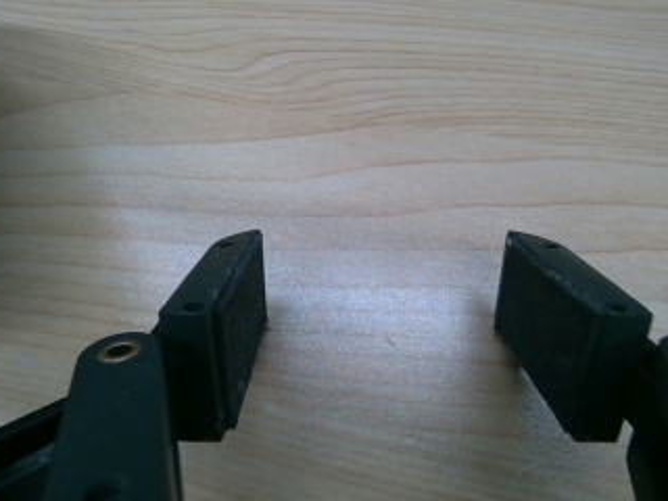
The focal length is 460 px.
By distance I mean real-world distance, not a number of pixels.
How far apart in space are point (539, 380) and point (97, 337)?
0.098 meters

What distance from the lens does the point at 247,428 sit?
10.0cm

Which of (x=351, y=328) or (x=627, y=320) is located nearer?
(x=627, y=320)

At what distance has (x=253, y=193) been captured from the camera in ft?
0.424

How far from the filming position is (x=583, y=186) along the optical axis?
0.130m

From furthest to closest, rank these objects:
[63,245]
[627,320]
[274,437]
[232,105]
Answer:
[232,105] → [63,245] → [274,437] → [627,320]

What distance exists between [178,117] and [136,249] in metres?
0.047

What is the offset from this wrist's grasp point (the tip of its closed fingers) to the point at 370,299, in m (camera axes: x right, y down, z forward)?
(-0.003, 0.006, 0.002)

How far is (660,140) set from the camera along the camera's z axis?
138 mm

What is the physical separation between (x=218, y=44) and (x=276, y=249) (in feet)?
0.277

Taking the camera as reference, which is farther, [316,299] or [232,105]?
[232,105]

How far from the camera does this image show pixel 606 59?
0.507 feet

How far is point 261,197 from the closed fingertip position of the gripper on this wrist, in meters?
0.042

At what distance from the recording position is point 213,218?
0.126 meters

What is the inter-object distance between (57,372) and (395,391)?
78 mm

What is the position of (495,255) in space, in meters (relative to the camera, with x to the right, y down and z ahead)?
(0.043, 0.001, 0.120)

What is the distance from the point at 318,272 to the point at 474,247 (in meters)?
0.042

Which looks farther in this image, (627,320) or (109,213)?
(109,213)

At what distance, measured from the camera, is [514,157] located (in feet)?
0.442

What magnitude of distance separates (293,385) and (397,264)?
0.132ft

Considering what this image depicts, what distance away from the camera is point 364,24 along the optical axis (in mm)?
163

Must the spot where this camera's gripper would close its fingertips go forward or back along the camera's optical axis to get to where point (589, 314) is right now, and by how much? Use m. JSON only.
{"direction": "back", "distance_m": 0.046}

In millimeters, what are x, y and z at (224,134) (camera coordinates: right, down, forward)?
(-33, -35, 139)

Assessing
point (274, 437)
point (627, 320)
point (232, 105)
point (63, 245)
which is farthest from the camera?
point (232, 105)

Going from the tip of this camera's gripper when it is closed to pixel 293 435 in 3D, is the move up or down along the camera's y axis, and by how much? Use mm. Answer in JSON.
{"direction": "down", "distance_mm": 34}

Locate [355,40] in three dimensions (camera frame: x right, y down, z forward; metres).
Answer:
(0.008, -0.074, 0.159)

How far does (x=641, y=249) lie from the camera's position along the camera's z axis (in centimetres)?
12.0
